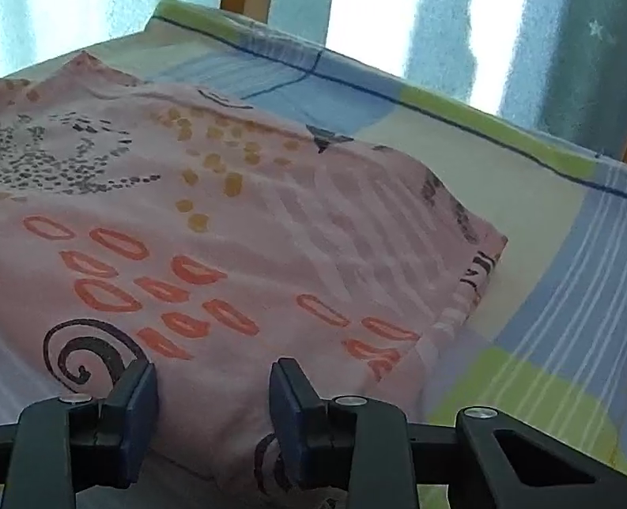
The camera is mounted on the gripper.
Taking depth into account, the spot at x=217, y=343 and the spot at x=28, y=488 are twelve centimetres apart.
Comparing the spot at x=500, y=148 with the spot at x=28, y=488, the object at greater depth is the spot at x=500, y=148.
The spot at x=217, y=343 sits eighteen centimetres from the camera.
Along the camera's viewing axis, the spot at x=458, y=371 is twenty-one centimetres out.
